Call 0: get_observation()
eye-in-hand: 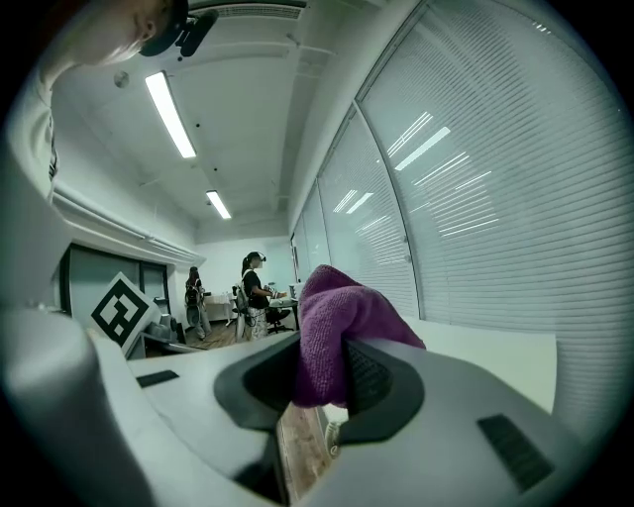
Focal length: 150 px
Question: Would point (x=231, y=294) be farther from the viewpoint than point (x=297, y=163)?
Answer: yes

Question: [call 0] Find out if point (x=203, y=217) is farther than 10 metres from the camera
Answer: no

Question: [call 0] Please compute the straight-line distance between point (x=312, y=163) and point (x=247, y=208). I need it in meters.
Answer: 3.37 metres

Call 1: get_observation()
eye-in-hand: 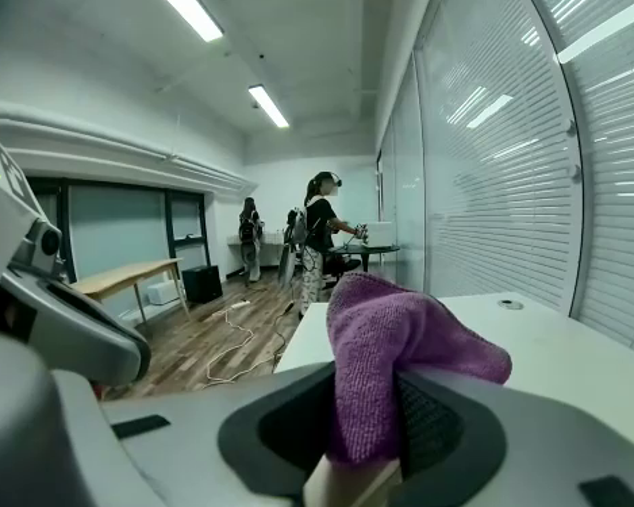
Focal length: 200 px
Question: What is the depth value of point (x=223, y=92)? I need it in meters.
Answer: 3.00 metres

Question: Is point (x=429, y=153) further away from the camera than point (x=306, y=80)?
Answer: no

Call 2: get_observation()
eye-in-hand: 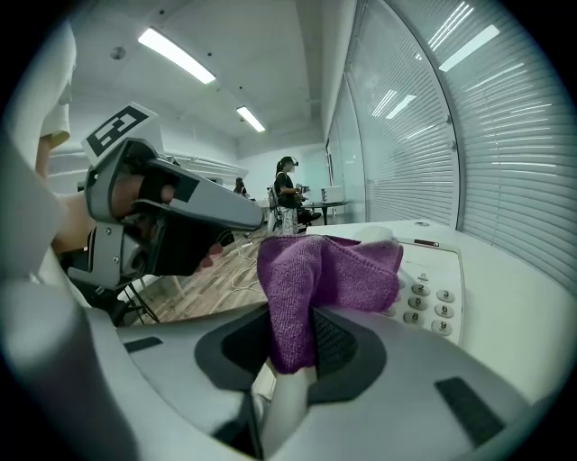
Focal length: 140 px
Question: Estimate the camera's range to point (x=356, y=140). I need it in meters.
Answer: 1.32 metres

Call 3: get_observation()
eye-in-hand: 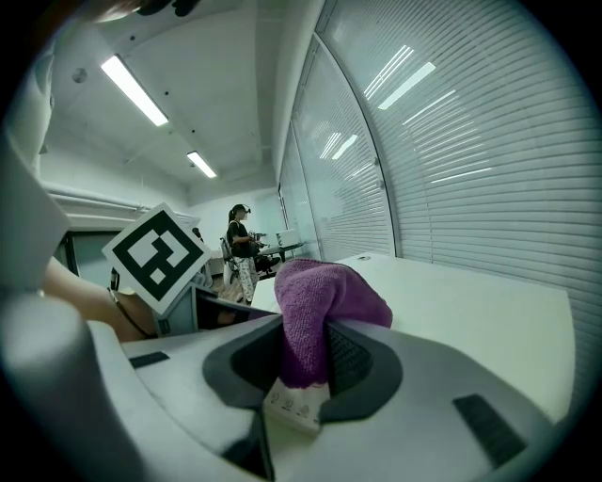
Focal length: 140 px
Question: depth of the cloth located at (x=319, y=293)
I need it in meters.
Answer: 0.09 metres

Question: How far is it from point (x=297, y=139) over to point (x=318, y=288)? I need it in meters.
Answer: 1.92 metres

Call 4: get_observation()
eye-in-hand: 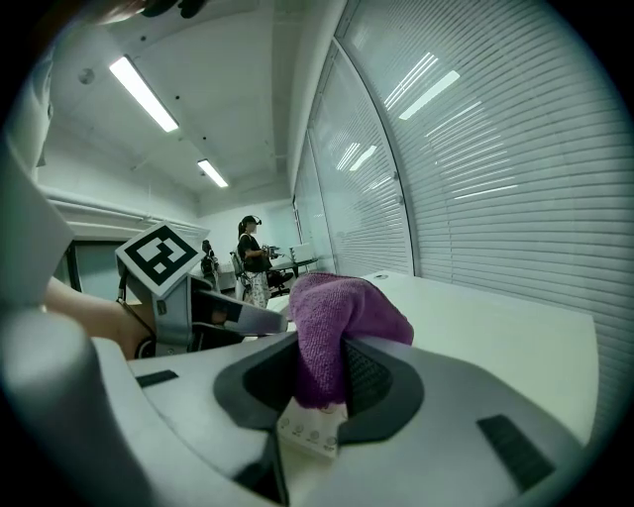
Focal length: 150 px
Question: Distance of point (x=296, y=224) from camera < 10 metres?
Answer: yes

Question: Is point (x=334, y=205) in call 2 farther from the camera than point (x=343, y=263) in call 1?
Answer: no

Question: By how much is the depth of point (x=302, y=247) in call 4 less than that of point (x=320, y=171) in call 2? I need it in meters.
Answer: 1.90 metres

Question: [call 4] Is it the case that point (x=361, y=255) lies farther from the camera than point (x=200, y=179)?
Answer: no

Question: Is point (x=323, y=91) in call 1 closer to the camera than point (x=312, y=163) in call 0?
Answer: no

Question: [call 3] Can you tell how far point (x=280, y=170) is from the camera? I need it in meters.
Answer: 3.11 metres

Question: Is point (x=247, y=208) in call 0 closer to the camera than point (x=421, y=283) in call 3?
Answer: no

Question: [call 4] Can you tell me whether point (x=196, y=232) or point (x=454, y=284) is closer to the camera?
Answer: point (x=454, y=284)

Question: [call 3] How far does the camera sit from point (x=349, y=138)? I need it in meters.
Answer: 0.66 metres

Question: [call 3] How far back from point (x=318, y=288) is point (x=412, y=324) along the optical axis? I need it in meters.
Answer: 0.11 metres

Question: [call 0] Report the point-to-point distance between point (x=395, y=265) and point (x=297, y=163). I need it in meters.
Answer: 2.95 metres

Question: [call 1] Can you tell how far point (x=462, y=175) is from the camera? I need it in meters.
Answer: 0.74 metres

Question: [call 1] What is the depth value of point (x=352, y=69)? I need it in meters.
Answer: 2.58 metres

